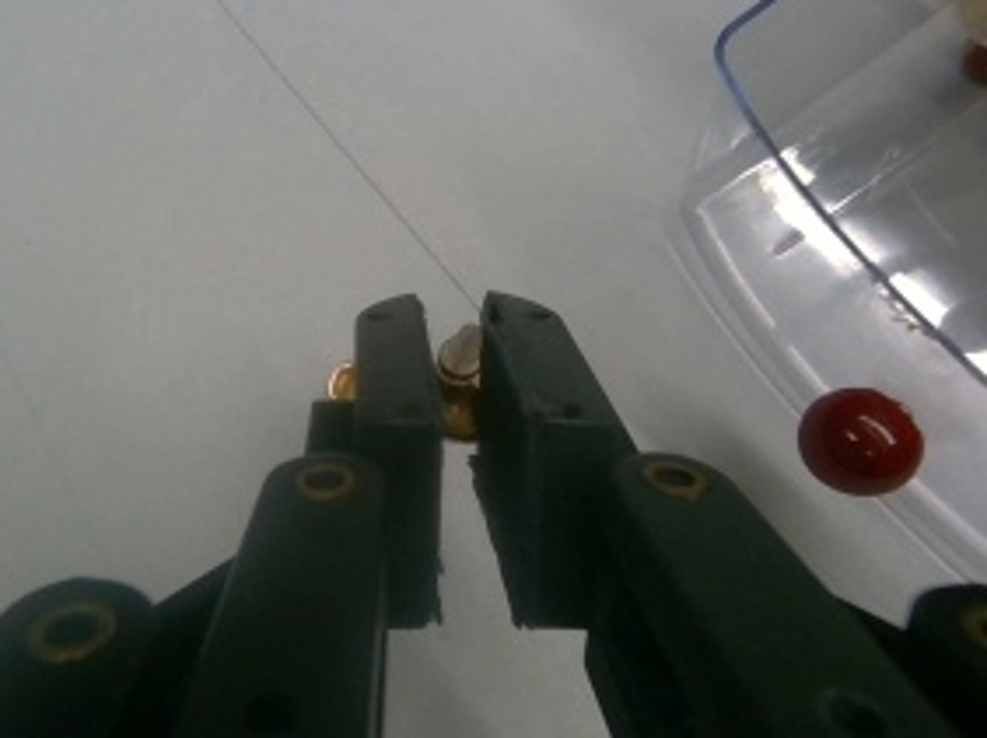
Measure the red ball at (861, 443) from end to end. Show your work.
Physical span ≈ 1.7 cm
Edges: (861, 389), (861, 494)
Span in pixels = 494 - 389 = 105 px
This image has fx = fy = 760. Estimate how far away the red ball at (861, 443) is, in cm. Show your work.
Distance from the camera = focal length × physical span / span in pixels = 760 × 1.7 / 105 = 12.3 cm
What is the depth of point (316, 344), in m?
0.17
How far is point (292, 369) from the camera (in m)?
0.16
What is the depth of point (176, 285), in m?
0.17
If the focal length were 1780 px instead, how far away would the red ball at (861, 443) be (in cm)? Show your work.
Distance from the camera = focal length × physical span / span in pixels = 1780 × 1.7 / 105 = 28.8 cm
